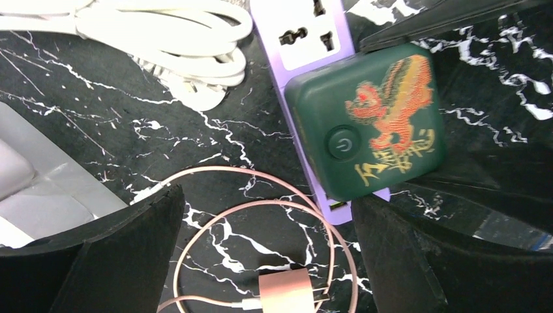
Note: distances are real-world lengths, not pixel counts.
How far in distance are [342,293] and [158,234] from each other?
203 millimetres

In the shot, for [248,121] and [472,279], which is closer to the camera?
[472,279]

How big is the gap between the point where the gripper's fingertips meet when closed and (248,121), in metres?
0.070

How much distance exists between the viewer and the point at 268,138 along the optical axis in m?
0.207

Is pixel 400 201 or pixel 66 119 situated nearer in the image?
pixel 66 119

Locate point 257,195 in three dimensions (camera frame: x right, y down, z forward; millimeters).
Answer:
(-11, 29, 221)

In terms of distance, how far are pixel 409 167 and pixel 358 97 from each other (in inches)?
1.50

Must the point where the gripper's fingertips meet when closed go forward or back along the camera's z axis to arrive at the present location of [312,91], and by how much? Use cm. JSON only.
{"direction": "back", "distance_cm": 3.9}

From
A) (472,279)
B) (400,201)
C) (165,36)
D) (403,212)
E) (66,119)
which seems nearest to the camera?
(472,279)

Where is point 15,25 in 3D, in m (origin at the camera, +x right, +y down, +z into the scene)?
(-0.130, -0.068, 0.142)

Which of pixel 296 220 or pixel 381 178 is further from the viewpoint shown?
pixel 296 220

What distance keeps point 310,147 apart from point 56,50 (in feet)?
0.581

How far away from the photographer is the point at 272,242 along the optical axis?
23.5 cm

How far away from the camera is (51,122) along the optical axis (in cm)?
19.1

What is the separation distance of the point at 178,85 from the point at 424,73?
4.88 inches

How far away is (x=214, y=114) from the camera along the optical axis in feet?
0.650

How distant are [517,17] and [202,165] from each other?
24.4 centimetres

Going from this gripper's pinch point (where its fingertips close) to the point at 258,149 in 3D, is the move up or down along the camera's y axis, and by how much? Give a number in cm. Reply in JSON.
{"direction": "up", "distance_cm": 2.5}

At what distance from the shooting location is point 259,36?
0.165 meters

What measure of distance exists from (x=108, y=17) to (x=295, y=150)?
139 mm

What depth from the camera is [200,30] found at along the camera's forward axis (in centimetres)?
15.5

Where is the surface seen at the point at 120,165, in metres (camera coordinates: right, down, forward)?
(-0.110, 0.004, 0.205)

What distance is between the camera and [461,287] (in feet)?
0.210

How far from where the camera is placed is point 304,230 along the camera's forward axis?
0.767 ft

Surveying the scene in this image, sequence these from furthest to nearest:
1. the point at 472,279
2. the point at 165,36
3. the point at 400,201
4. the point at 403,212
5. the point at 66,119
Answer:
the point at 400,201 > the point at 66,119 > the point at 165,36 > the point at 403,212 > the point at 472,279

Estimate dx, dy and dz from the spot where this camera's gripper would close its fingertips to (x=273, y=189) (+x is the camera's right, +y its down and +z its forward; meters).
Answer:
(0.004, 0.006, 0.070)

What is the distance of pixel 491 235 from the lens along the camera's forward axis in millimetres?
254
